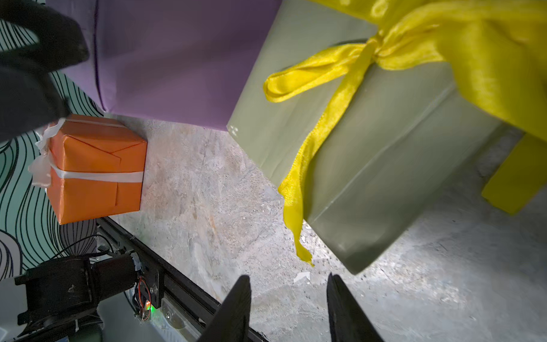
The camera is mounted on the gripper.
Depth-wise, which is further back, the spot at pixel (x=198, y=28) or the orange box located at (x=96, y=167)?
the orange box located at (x=96, y=167)

What's the z-distance of the spot at pixel (x=340, y=132) from the camera?
roughly 10.9 centimeters

checking depth order, the spot at pixel (x=144, y=291) or the spot at pixel (x=508, y=293) nearer the camera?
the spot at pixel (x=508, y=293)

